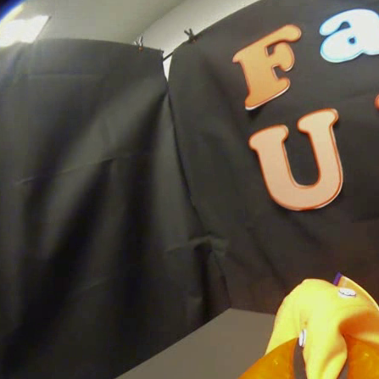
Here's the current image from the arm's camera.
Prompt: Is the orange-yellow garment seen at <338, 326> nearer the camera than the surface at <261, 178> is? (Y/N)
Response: Y.

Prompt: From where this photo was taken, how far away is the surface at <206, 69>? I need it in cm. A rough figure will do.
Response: The depth is 102 cm.

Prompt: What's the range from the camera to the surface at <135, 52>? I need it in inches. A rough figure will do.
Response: Approximately 39 in.

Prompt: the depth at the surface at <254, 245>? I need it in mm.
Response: That's 925 mm.

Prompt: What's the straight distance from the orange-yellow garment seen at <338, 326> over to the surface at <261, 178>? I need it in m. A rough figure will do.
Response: My estimate is 0.79 m.

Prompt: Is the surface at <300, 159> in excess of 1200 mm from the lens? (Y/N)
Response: N.

